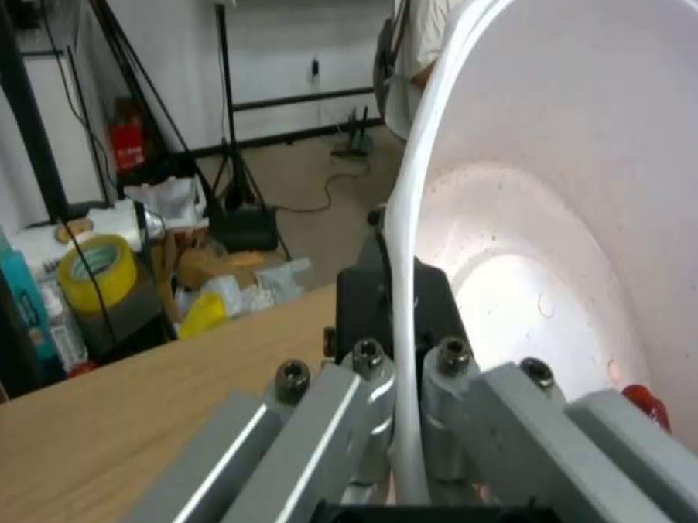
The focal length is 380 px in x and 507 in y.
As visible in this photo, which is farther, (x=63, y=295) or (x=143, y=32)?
(x=143, y=32)

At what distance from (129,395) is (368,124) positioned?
2.80 meters

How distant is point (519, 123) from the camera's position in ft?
0.68

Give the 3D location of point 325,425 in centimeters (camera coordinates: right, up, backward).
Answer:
(-0.5, -2.6, -7.8)

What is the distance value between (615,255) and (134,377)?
1.688ft

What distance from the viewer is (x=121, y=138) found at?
1.99 metres

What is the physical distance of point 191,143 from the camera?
2.49 metres

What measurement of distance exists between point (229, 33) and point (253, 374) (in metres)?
2.28

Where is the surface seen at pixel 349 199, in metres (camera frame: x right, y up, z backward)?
(0.003, 0.297, -2.394)

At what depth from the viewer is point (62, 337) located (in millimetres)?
713

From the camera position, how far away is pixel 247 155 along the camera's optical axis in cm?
263.4

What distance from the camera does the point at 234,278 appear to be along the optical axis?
1588 mm

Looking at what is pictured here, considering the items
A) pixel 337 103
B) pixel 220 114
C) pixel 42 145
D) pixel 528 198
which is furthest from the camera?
pixel 337 103

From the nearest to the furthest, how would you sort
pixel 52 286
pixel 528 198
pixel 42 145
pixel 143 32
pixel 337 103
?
1. pixel 528 198
2. pixel 52 286
3. pixel 42 145
4. pixel 143 32
5. pixel 337 103

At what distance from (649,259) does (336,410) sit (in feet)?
0.74

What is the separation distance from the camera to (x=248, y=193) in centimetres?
208.8

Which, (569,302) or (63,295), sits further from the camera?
(63,295)

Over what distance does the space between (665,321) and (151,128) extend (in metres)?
2.34

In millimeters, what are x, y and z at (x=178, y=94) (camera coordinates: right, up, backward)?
(-1055, 774, -2323)

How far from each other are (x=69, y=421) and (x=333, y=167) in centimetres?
230.2

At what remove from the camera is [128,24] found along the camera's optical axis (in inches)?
80.60

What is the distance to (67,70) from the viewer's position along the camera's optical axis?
1.23 m

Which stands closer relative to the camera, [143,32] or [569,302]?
[569,302]
